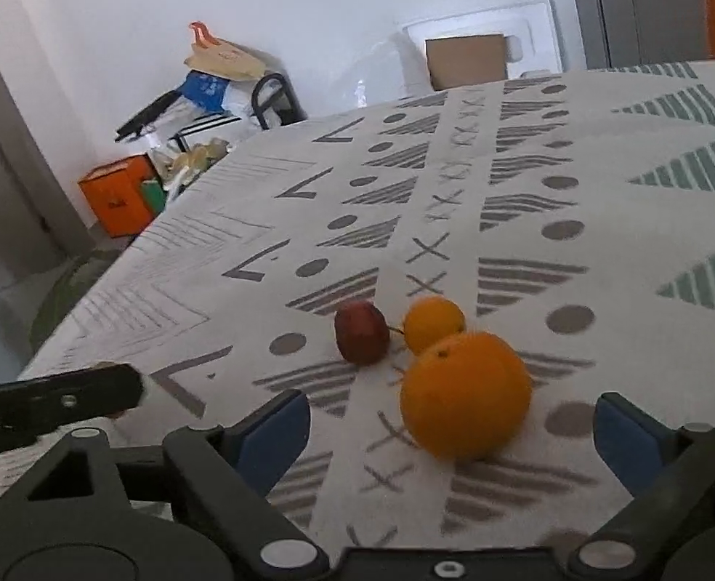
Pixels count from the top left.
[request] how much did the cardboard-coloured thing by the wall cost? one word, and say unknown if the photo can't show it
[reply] unknown
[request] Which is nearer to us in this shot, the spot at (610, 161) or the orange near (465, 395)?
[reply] The orange near (465, 395)
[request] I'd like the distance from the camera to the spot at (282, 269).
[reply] ~29.3cm
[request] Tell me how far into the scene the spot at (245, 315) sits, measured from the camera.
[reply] ~27.6cm
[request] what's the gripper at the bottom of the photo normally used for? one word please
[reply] grasping
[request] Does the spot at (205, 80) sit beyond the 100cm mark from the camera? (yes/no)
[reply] Yes
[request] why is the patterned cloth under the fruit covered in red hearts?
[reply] it isn't, the cloth has shapes like striped triangles, dots and crosses.
